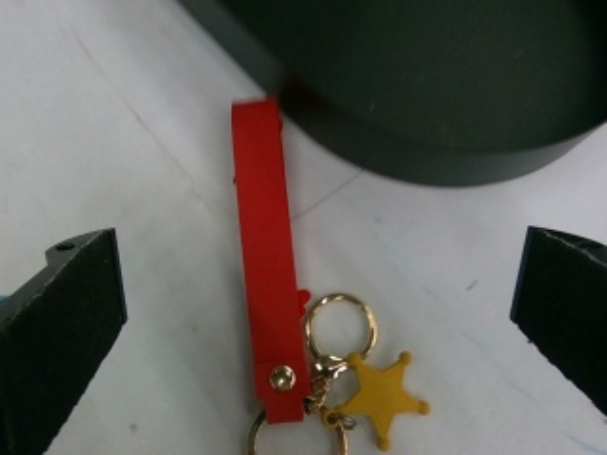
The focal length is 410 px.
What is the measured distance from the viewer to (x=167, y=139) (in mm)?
146

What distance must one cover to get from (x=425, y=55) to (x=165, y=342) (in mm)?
141

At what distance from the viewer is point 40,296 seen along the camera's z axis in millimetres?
61

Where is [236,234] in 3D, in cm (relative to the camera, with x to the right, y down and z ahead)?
(-2.3, 0.2, 13.8)

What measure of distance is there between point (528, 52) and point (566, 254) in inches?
4.53

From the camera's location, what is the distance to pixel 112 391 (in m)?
0.122

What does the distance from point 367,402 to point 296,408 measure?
0.072 feet

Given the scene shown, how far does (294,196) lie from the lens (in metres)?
0.145

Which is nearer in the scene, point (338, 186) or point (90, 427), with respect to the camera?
point (90, 427)

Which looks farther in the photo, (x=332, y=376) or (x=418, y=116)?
(x=418, y=116)

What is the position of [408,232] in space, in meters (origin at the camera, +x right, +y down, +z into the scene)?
(0.036, 0.002, 0.144)

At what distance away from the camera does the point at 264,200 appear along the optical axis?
128mm

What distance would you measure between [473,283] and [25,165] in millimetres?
162

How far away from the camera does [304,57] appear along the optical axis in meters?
0.161

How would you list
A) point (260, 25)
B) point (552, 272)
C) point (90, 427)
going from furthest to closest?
point (260, 25), point (90, 427), point (552, 272)

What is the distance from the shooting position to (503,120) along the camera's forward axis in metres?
0.156

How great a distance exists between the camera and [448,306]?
13.8cm

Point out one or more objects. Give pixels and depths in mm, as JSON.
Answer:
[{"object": "red strap keychain", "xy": [268, 256], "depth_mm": 123}, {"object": "gold star charm", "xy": [384, 393], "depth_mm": 127}, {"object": "black oval tray", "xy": [441, 158], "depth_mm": 132}]
